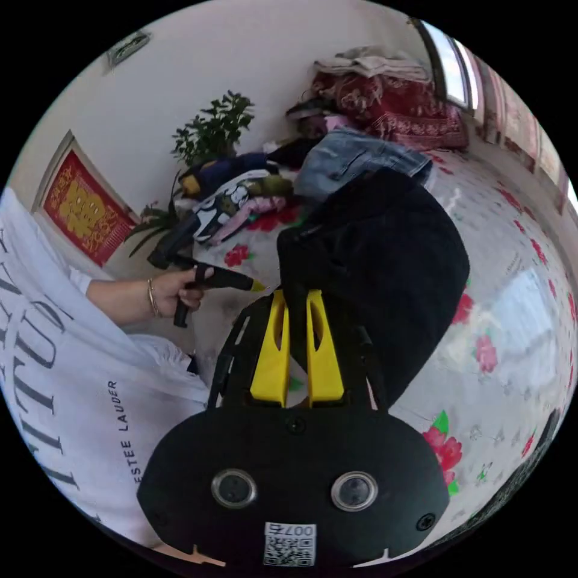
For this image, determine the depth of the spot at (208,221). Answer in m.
About 0.430 meters.
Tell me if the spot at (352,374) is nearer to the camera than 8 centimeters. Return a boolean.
True
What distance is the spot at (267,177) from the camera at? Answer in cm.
About 43.3 centimeters.
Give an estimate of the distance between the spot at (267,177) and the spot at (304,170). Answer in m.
About 0.118 meters.
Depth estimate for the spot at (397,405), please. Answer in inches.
About 8.0 inches.
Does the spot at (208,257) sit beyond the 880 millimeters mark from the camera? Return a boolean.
False
